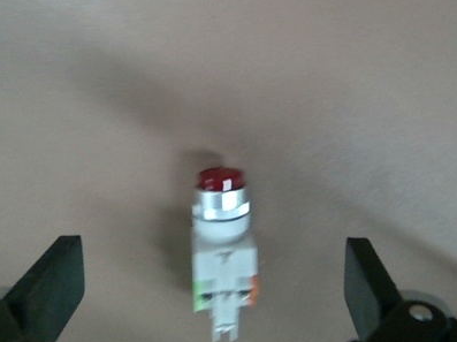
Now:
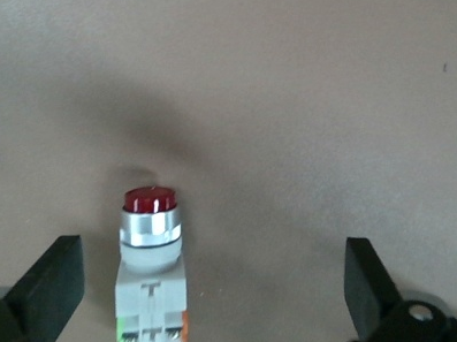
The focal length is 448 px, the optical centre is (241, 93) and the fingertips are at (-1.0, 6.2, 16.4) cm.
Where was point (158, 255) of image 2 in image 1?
[229, 227]
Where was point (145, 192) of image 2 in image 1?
[215, 173]
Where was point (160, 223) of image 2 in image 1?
[231, 200]
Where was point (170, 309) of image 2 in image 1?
[242, 274]
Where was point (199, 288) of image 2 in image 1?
[263, 256]
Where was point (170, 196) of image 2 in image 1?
[239, 176]
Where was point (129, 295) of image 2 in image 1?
[206, 261]
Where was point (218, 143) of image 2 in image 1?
[265, 126]
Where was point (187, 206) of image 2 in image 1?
[252, 185]
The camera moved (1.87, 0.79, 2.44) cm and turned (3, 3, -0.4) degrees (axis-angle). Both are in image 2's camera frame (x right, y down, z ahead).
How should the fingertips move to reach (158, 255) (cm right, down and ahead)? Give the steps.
Same point in image 1: (229, 227)
Lens distortion: small
With the camera's turn undone = (229, 227) rotated by (-3, -3, 0.4) degrees = (204, 253)
Parallax in x = 204 - 158 = 46 px
Pixels from centre = 204 - 241 = -37 px
Depth = (focal length * move right - pixels from centre * move ahead) / parallax = (448 * 1.87 - (-37) * 2.44) / 46 = (837.76 - (-90.28)) / 46 = 928.04 / 46 = 20.2 cm
Right of the camera = (x - centre x) * depth / focal length = (158 - 241) * 20.2 / 448 = -3.7 cm
Down from the camera = (y - centre y) * depth / focal length = (255 - 93) * 20.2 / 448 = 7.3 cm
From the fingertips = (right, down, depth) - fingertips = (-3.7, 7.3, 20.2) - (-1.0, 6.2, 16.4) = (-2.7, 1.1, 3.8) cm
Would the fingertips close on that exact spot? no
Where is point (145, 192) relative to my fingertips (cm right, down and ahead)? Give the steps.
Same point in image 1: (215, 173)
Lens distortion: small
With the camera's turn undone = (215, 173) rotated by (-3, -3, 0.4) degrees = (190, 198)
Parallax in x = 190 - 145 = 45 px
Pixels from centre = 190 - 241 = -51 px
Depth = (focal length * move right - pixels from centre * move ahead) / parallax = (448 * 1.87 - (-51) * 2.44) / 45 = (837.76 - (-124.44)) / 45 = 962.2 / 45 = 21.4 cm
Right of the camera = (x - centre x) * depth / focal length = (145 - 241) * 21.4 / 448 = -4.6 cm
Down from the camera = (y - centre y) * depth / focal length = (192 - 93) * 21.4 / 448 = 4.7 cm
From the fingertips = (right, down, depth) - fingertips = (-4.6, 4.7, 21.4) - (-1.0, 6.2, 16.4) = (-3.6, -1.5, 5.0) cm
Would the fingertips close on that exact spot? no
